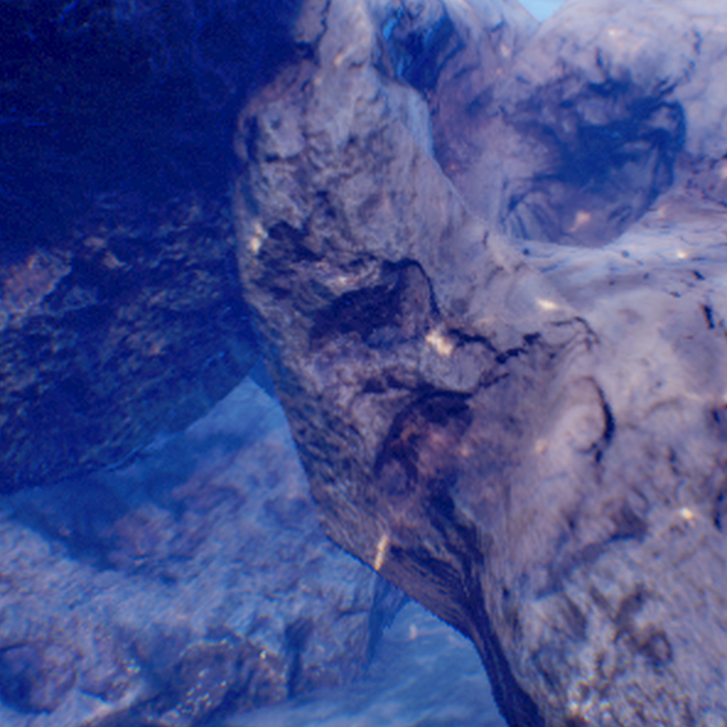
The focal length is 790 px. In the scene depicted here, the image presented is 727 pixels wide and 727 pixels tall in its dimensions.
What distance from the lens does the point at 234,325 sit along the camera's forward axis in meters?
6.32

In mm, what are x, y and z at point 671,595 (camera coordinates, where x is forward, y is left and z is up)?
(3975, -1553, -1138)

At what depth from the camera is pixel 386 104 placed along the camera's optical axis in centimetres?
468

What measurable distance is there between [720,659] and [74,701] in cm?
418

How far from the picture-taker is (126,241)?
17.2ft

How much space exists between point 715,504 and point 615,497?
506 millimetres

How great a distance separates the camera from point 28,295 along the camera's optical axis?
196 inches

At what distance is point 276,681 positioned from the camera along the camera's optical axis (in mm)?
6210

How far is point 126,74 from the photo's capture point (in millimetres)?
4297

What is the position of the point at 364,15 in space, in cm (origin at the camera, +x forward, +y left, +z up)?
(475, -2, 220)

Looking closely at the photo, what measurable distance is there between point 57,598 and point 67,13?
167 inches

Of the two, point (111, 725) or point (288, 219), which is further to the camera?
point (111, 725)

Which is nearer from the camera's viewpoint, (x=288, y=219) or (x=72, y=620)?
(x=288, y=219)

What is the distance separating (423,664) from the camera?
635cm

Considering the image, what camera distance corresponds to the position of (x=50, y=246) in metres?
5.02

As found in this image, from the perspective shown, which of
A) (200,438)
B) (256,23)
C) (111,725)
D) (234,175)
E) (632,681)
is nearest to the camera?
(632,681)

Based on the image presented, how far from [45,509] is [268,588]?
1.90 metres

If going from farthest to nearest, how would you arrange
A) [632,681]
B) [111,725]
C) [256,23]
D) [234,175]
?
[111,725]
[234,175]
[256,23]
[632,681]

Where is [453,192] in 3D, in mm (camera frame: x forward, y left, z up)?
(4897, -584, 1105)

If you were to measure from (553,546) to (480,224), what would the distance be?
1.99 metres

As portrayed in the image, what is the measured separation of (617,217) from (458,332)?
2466mm

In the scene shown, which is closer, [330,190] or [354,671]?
[330,190]

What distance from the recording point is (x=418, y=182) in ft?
15.8
